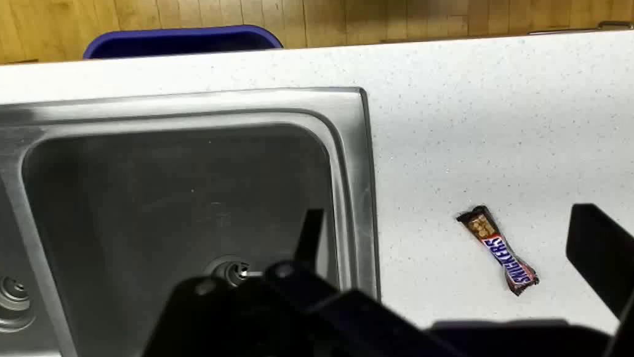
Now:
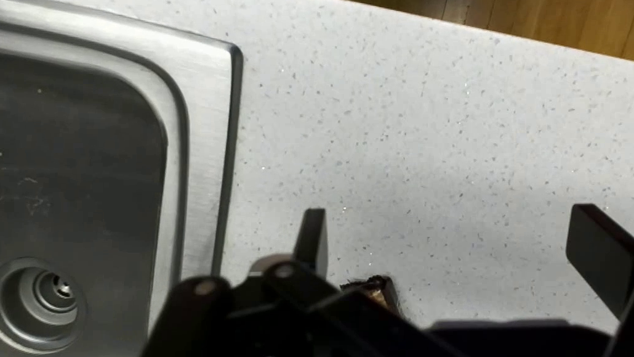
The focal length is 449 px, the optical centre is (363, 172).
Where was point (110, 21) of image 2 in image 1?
[283, 93]
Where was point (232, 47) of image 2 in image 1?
[359, 89]
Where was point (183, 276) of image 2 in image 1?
[355, 236]
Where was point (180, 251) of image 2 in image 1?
[351, 223]
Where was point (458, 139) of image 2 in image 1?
[511, 108]
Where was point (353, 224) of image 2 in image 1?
[454, 178]
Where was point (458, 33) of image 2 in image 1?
[497, 42]
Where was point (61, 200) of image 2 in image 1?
[238, 211]
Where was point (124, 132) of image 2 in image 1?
[271, 155]
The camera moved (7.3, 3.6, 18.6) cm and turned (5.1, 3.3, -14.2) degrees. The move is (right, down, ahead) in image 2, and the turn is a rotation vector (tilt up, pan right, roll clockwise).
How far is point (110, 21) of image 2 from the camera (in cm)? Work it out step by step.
Match in image 1: (283, 93)
Lens distortion: small
With the camera's turn undone = (283, 93) rotated by (-5.1, -3.3, 14.2) degrees = (275, 112)
Disparity in x = 275 - 110 = 165 px
Pixels from centre = 275 - 363 = -88 px
Depth = (focal length * move right - pixels from centre * move ahead) / disparity = (449 * 7.3 - (-88) * 18.6) / 165 = (3277.7 - (-1636.8)) / 165 = 4914.5 / 165 = 29.8 cm
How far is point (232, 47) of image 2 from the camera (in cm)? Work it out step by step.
Match in image 1: (359, 89)
Lens distortion: small
With the camera's turn undone = (359, 89) rotated by (-5.1, -3.3, 14.2) degrees = (349, 128)
Disparity in x = 349 - 232 = 117 px
Pixels from centre = 349 - 363 = -14 px
Depth = (focal length * move right - pixels from centre * move ahead) / disparity = (449 * 7.3 - (-14) * 18.6) / 117 = (3277.7 - (-260.4)) / 117 = 3538.1 / 117 = 30.2 cm
